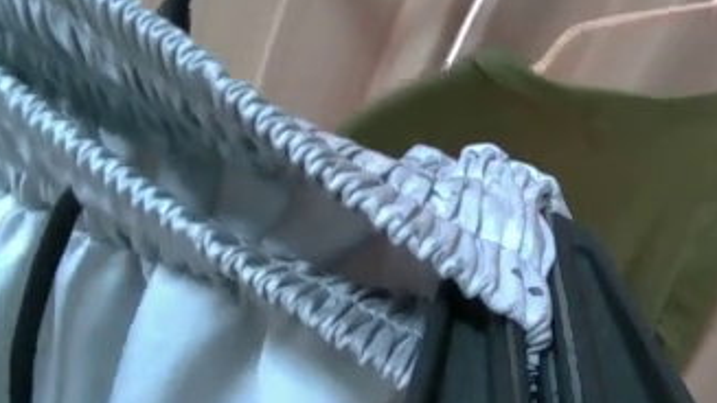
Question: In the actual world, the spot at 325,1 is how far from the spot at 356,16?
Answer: Estimated: 1.6 inches.

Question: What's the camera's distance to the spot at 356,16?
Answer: Maybe 29.0 inches.

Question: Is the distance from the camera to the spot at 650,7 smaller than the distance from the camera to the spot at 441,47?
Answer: Yes

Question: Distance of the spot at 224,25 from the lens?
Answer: 33.9 inches from the camera.

